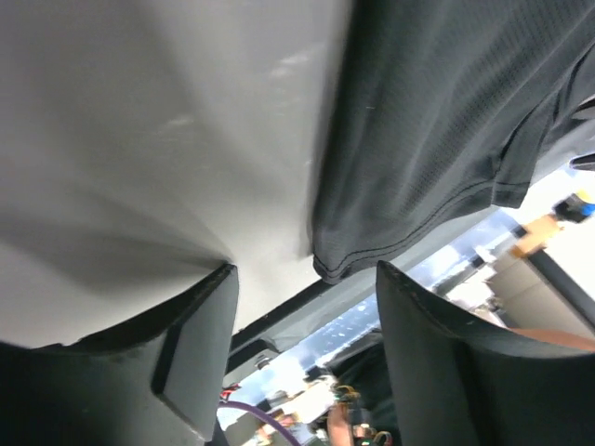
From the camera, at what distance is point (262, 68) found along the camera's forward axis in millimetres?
77

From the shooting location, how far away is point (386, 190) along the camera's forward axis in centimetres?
13.9

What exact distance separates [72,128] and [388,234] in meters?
0.140

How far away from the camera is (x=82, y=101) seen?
0.201 feet

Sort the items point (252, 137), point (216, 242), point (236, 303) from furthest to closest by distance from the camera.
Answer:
point (236, 303) → point (216, 242) → point (252, 137)

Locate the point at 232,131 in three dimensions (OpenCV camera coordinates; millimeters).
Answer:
(-17, -22, 88)

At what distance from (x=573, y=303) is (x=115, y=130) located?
4.120m

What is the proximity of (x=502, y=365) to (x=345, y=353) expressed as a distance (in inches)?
40.95

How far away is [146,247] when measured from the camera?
0.107m

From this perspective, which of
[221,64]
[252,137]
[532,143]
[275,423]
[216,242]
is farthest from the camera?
[275,423]

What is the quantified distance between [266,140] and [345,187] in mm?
40

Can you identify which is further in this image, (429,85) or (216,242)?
(216,242)

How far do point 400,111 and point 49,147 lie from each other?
8.2 centimetres

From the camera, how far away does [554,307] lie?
3.405m

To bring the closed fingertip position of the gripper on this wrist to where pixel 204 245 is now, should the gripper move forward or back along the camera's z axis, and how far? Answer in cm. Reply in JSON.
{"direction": "back", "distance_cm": 2.5}

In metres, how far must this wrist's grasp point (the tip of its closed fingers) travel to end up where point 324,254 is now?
0.023

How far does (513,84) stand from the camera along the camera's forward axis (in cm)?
12.2

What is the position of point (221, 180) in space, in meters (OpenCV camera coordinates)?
(-0.022, -0.012, 0.101)

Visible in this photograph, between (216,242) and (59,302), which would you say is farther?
(216,242)

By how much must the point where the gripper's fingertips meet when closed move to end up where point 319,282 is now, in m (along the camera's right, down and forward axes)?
(0.012, 0.025, 0.124)

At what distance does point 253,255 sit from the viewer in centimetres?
15.4

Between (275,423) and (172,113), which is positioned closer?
(172,113)

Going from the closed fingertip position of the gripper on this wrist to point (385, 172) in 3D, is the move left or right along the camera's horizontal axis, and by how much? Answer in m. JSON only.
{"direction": "right", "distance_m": 0.028}

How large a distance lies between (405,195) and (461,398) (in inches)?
3.82

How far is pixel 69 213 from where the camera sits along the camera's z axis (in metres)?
0.080

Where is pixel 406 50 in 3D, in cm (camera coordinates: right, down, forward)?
(2.4, -4.0, 8.3)

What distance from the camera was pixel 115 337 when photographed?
2.88 inches
